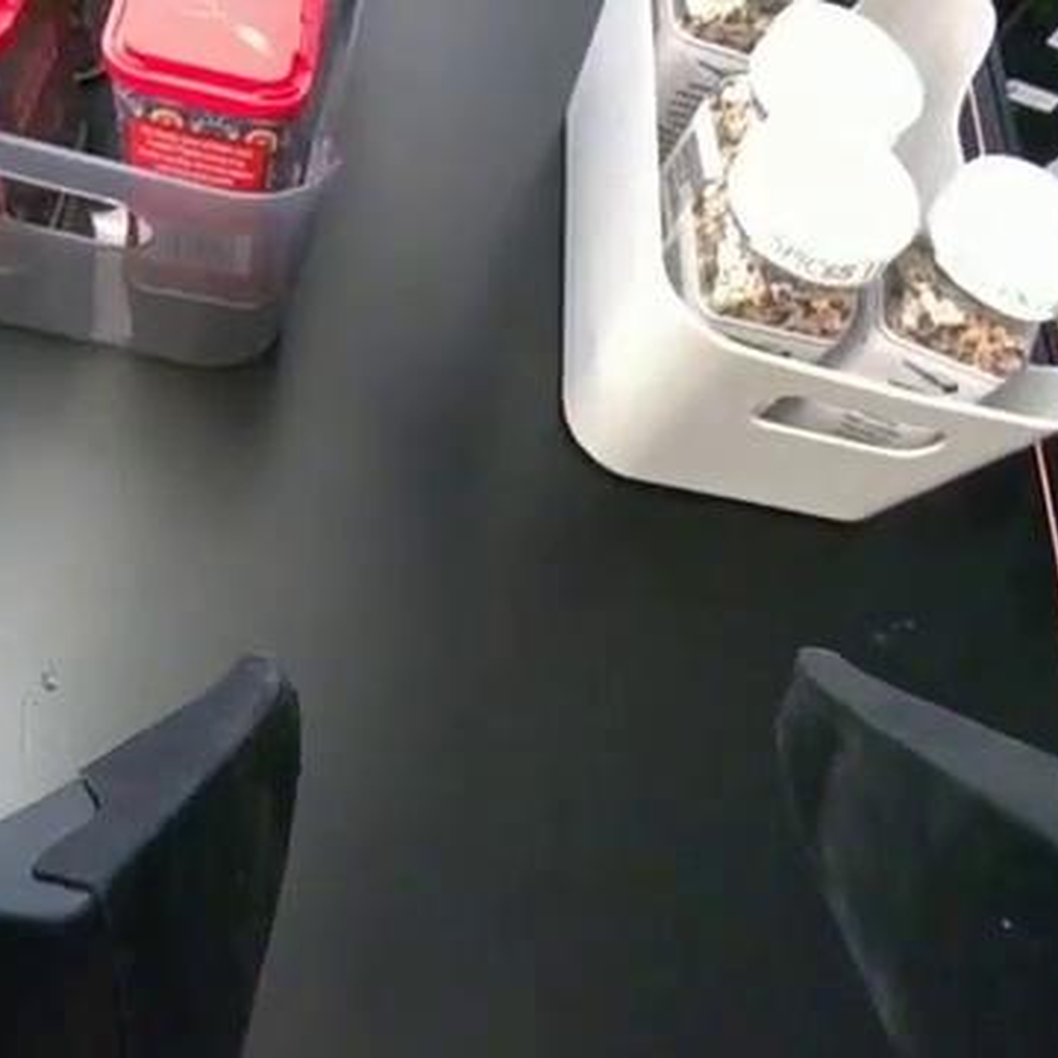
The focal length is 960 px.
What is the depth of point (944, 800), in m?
0.075
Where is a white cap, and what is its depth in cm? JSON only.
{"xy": [1018, 236], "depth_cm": 23.9}
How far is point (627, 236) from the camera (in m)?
0.272
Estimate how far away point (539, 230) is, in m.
0.348
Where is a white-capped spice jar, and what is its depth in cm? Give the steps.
Location: (797, 230)
Edge pixels: (728, 333), (859, 138)
Size in pixels = sqrt((859 - 728)^2 + (333 - 138)^2) = 235 px
True size: about 5.7 cm
Distance from the camera = focal length * true size / size in pixels = 960 * 5.7 / 235 = 23.3 cm
